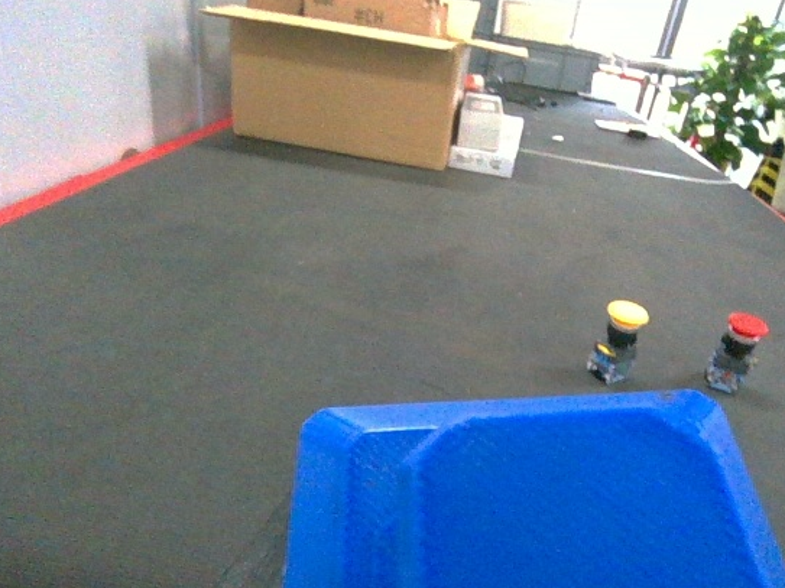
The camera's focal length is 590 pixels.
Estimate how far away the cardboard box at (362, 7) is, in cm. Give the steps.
True size ≈ 27.5 cm
Opposite edges: (306, 0), (445, 18)
Apparent size = sqrt((445 - 306)^2 + (18 - 0)^2) = 140 px
Distance = focal length * true size / apparent size = 590 * 27.5 / 140 = 115.9 cm
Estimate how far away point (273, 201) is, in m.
0.945
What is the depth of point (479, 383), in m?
0.568
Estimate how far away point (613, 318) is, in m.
0.564
